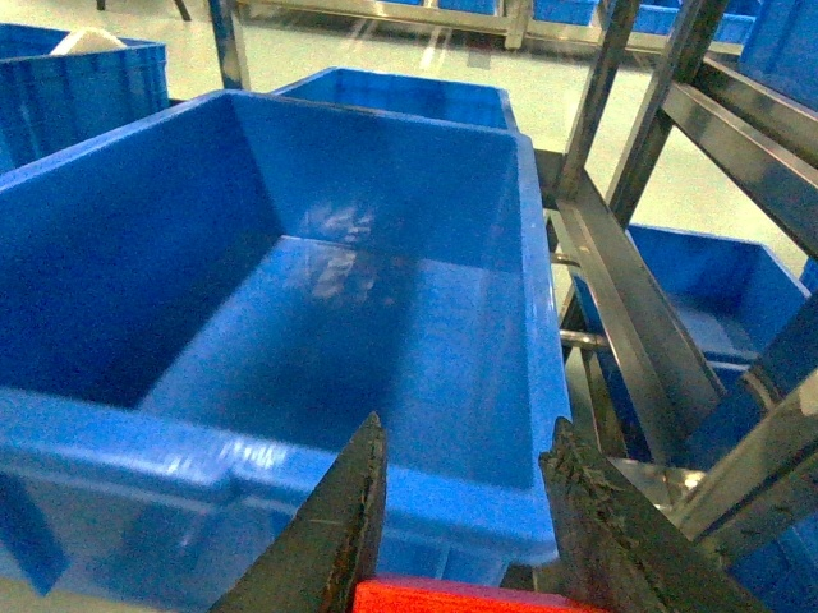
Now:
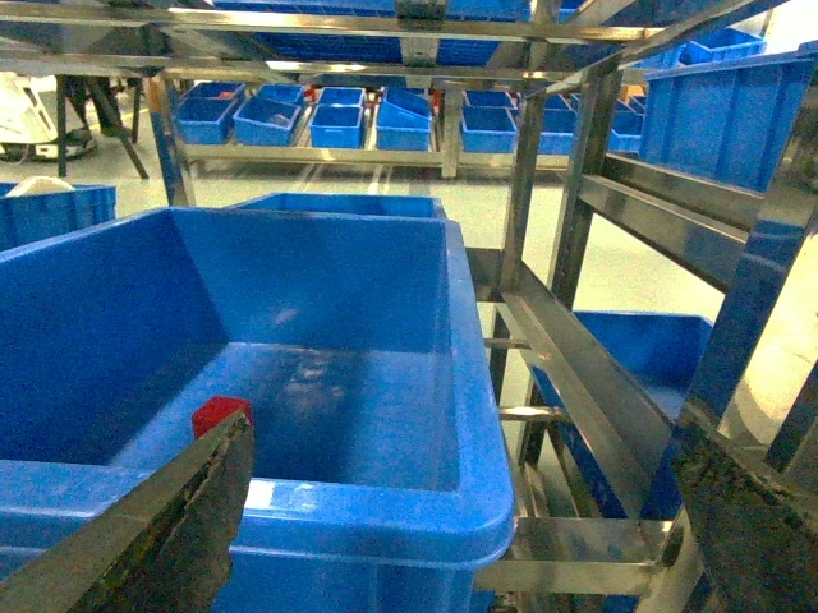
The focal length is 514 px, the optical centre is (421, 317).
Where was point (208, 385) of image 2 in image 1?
[266, 281]
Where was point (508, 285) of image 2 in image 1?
[564, 192]
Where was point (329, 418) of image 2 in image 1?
[380, 328]
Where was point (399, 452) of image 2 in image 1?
[446, 374]
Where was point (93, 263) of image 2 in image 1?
[159, 155]
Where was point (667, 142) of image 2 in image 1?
[781, 43]
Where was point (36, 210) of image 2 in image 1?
[90, 69]
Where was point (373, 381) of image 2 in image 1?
[424, 293]
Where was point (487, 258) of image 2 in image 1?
[547, 161]
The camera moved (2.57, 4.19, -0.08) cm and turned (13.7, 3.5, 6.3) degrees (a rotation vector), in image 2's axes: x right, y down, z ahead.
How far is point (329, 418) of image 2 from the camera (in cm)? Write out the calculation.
Match in image 1: (380, 328)
Lens distortion: small
Without the rotation = (380, 328) rotated by (-13.7, -3.5, -6.3) degrees = (355, 461)
Shift in y = 461 - 418 = 43 px
Pixels from centre = 461 - 317 = 144 px
Depth = (focal length · move down - pixels from centre · move ahead) / shift = (514 · 4.19 - 144 · (-0.08)) / 43 = (2153.66 - (-11.52)) / 43 = 2165.18 / 43 = 50.4 cm
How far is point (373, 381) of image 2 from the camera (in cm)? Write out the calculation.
Match in image 1: (424, 293)
Lens distortion: small
Without the rotation = (424, 293) rotated by (-13.7, -3.5, -6.3) degrees = (396, 419)
Shift in y = 419 - 381 = 38 px
Pixels from centre = 419 - 317 = 102 px
Depth = (focal length · move down - pixels from centre · move ahead) / shift = (514 · 4.19 - 102 · (-0.08)) / 38 = (2153.66 - (-8.16)) / 38 = 2161.82 / 38 = 56.9 cm
